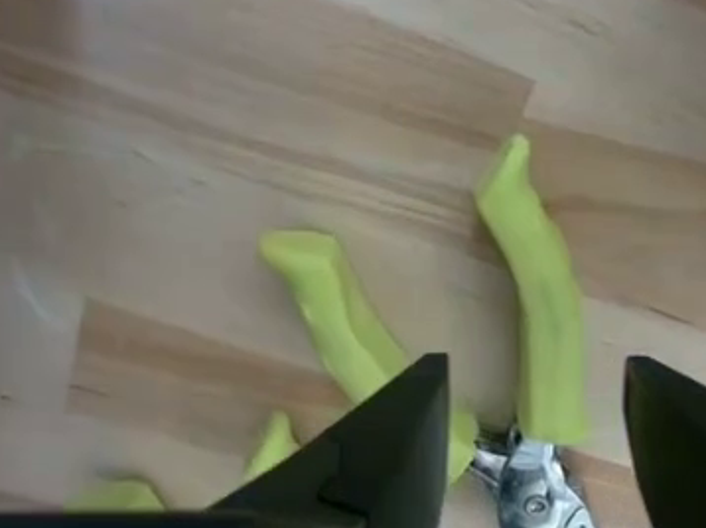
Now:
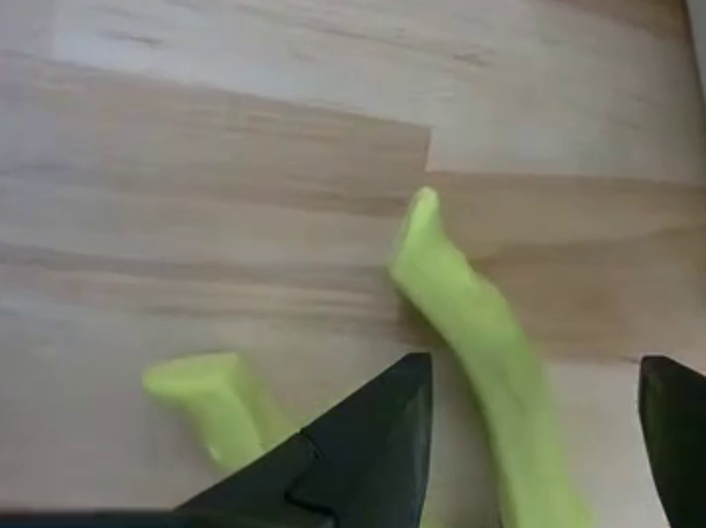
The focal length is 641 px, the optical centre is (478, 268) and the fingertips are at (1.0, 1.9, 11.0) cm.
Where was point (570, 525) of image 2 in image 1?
[571, 430]
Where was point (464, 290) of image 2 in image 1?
[533, 233]
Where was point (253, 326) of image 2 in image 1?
[352, 216]
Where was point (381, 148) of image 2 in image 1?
[488, 90]
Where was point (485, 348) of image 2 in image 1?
[537, 277]
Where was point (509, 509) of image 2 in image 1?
[526, 405]
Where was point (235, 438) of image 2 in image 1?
[326, 306]
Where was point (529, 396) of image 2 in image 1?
[564, 323]
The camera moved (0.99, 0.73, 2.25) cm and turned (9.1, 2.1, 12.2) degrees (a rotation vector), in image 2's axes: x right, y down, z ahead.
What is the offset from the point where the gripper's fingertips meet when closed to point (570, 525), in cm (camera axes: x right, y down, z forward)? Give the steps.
In image 1: (571, 430)
Lens distortion: small
Corrected for the turn = (571, 430) rotated by (-9.1, -2.1, -12.2) degrees = (596, 519)
Shift in x = 596 - 570 = 26 px
Pixels from centre = 596 - 478 = 118 px
Depth = (focal length * move right - pixels from centre * move ahead) / shift = (641 * 0.99 - 118 * 2.25) / 26 = (634.59 - 265.5) / 26 = 369.09 / 26 = 14.2 cm
Right of the camera = (x - centre x) * depth / focal length = (570 - 478) * 14.2 / 641 = 2.0 cm
Down from the camera = (y - centre y) * depth / focal length = (525 - 268) * 14.2 / 641 = 5.7 cm
Offset = (right, down, depth) - fingertips = (2.0, 5.7, 14.2) - (1.0, 1.9, 11.0) = (1.0, 3.8, 3.2) cm
Is that point where the fingertips would close? no
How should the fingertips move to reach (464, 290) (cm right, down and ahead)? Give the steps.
In image 1: (533, 233)
Lens distortion: small
Corrected for the turn = (533, 233) rotated by (-9.1, -2.1, -12.2) degrees = (512, 326)
Shift in x = 512 - 464 = 48 px
Pixels from centre = 512 - 478 = 34 px
Depth = (focal length * move right - pixels from centre * move ahead) / shift = (641 * 0.99 - 34 * 2.25) / 48 = (634.59 - 76.5) / 48 = 558.09 / 48 = 11.6 cm
Right of the camera = (x - centre x) * depth / focal length = (464 - 478) * 11.6 / 641 = -0.3 cm
Down from the camera = (y - centre y) * depth / focal length = (290 - 268) * 11.6 / 641 = 0.4 cm
Offset = (right, down, depth) - fingertips = (-0.3, 0.4, 11.6) - (1.0, 1.9, 11.0) = (-1.3, -1.5, 0.6) cm
Is that point where the fingertips would close? maybe
